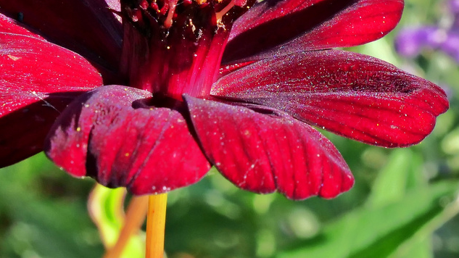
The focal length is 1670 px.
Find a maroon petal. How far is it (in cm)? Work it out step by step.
Pixel: (341, 95)
Endpoints: (220, 78), (444, 111)
Apparent span = √((444 - 220)² + (111 - 78)²) = 226 px
Physical span ≈ 1.6 cm
Depth = focal length × physical span / apparent span = 1670 × 1.6 / 226 = 11.8 cm
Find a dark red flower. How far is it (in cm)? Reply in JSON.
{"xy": [158, 62], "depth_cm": 12.4}
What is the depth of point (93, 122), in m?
0.11
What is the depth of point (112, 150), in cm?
10.6
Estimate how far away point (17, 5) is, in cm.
12.6
